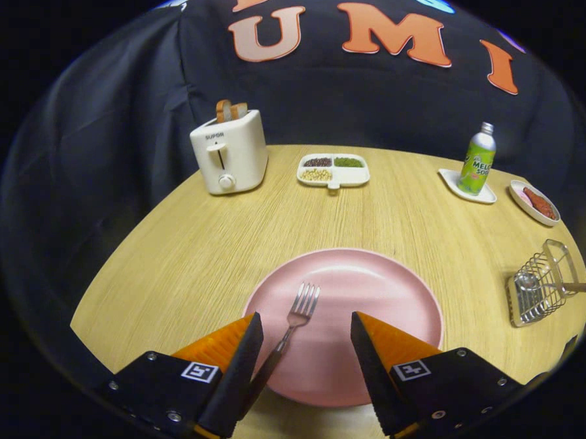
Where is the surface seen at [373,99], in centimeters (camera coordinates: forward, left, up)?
(56.8, -25.7, 46.2)

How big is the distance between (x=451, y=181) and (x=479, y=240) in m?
0.226

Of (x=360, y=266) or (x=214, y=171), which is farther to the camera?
(x=214, y=171)

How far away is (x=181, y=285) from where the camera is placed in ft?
0.876

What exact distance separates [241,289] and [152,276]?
0.166m

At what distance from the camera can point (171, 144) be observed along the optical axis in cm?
79.0

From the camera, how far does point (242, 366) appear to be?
0.081m

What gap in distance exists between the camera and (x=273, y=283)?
23.3cm

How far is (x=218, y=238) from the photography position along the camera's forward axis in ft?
1.120

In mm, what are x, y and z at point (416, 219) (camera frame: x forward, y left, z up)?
(334, -216, 2)

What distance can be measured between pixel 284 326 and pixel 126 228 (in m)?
0.999

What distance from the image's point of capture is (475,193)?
1.182ft

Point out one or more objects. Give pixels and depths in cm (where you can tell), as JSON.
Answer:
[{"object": "white toaster", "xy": [229, 153], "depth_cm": 38.9}, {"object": "divided snack tray", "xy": [334, 170], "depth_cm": 47.3}, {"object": "oval dish", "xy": [534, 203]}, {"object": "pink plate", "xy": [399, 293], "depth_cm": 21.5}, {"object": "wire cutlery holder", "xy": [540, 287]}, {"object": "green bottle", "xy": [477, 161], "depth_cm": 31.4}]

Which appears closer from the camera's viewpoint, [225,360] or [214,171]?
[225,360]

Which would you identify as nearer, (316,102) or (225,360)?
(225,360)

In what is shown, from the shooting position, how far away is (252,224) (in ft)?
1.195

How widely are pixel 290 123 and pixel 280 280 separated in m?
0.718

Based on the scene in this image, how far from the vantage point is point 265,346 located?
18.4 centimetres
